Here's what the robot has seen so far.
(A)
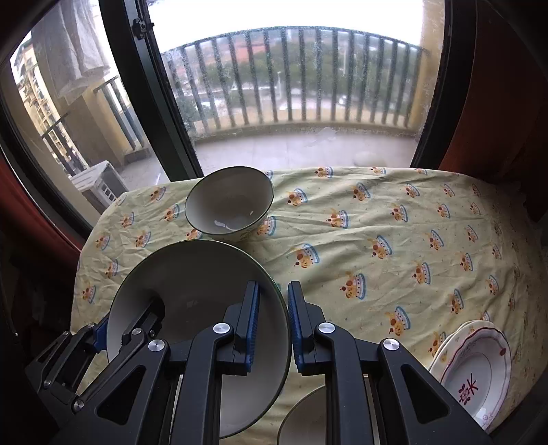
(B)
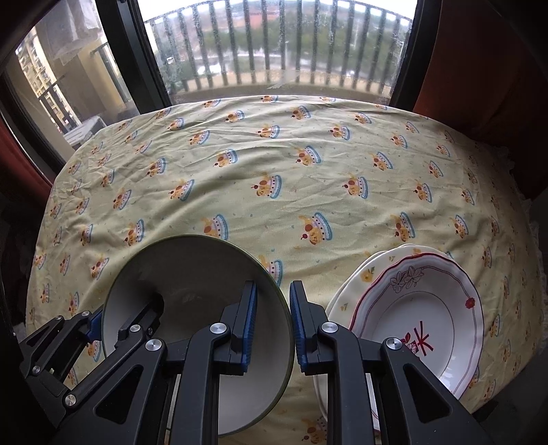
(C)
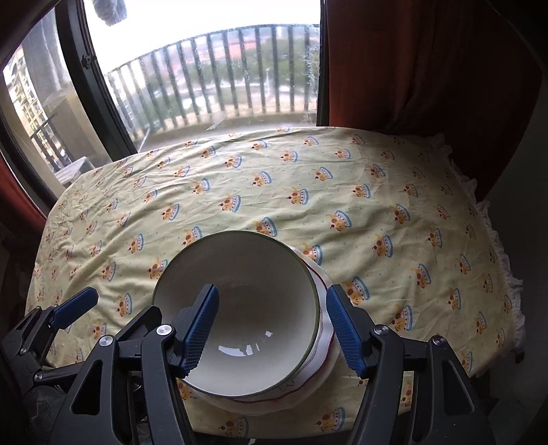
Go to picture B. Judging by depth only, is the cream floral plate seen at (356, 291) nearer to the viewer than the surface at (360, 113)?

yes

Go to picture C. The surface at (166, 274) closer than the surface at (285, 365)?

no

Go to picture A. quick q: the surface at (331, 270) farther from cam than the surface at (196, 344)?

yes

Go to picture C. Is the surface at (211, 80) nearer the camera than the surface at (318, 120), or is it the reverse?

surface at (211, 80)

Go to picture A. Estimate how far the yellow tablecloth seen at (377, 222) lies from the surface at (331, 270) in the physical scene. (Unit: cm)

12

